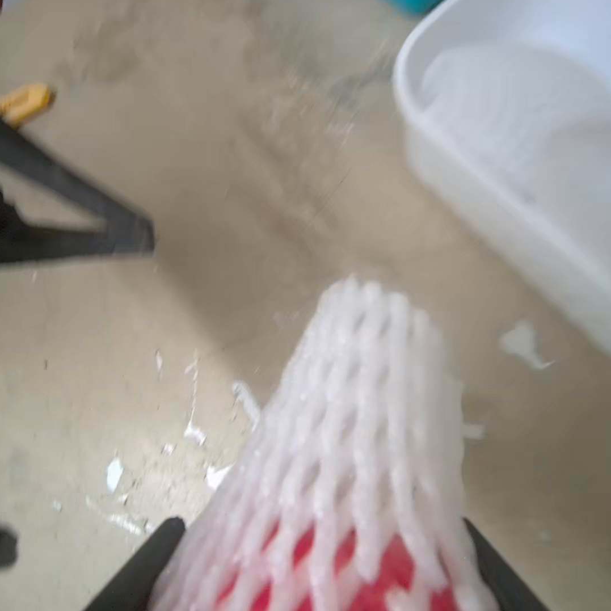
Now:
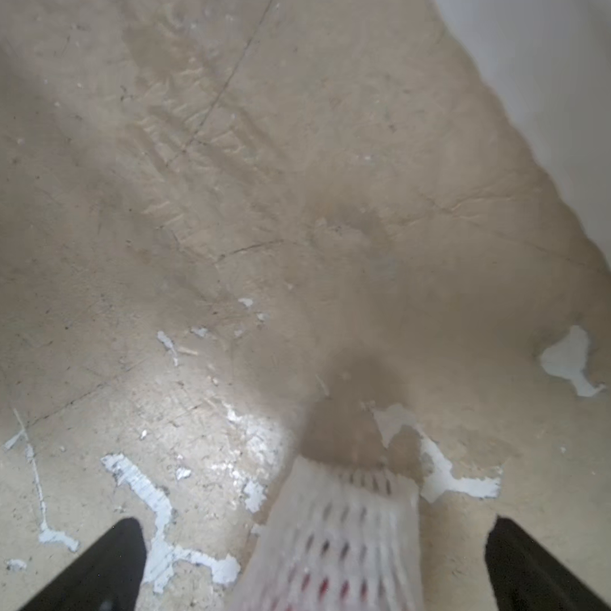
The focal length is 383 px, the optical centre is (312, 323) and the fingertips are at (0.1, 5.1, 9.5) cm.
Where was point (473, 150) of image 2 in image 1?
[440, 231]
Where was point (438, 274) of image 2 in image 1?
[427, 287]
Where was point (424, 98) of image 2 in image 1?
[412, 210]
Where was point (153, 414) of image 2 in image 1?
[263, 359]
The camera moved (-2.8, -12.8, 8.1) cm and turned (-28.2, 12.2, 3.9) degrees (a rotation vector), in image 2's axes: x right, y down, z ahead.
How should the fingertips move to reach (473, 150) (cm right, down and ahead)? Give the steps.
Same point in image 1: (440, 231)
Lens distortion: small
Without the rotation = (440, 231) rotated by (28.2, -12.2, -3.9) degrees = (361, -14)
Parallax in y = -14 - 150 = -164 px
Pixels from centre = -14 - 323 = -337 px
Depth = (focal length × move down - pixels from centre × move ahead) / parallax = (383 × (-12.8) - (-337) × 8.1) / (-164) = (-4902.4 - (-2729.7)) / (-164) = -2172.7 / (-164) = 13.2 cm
Right of the camera ≈ 5.6 cm
Down from the camera ≈ -5.6 cm
From the fingertips = (right, down, depth) - fingertips = (5.6, -5.6, 13.2) - (0.1, 5.1, 9.5) = (5.5, -10.7, 3.7) cm
Between the fingers? no
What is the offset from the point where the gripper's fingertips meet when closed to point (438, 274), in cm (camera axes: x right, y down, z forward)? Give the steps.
Same point in image 1: (427, 287)
Lens distortion: small
Without the rotation = (427, 287) rotated by (28.2, -12.2, -3.9) degrees = (344, 68)
Parallax in y = 68 - 274 = -206 px
Pixels from centre = 68 - 323 = -255 px
Depth = (focal length × move down - pixels from centre × move ahead) / parallax = (383 × (-12.8) - (-255) × 8.1) / (-206) = (-4902.4 - (-2065.5)) / (-206) = -2836.9 / (-206) = 13.8 cm
Right of the camera ≈ 4.5 cm
Down from the camera ≈ -1.6 cm
From the fingertips = (right, down, depth) - fingertips = (4.5, -1.6, 13.8) - (0.1, 5.1, 9.5) = (4.4, -6.7, 4.3) cm
Between the fingers? no
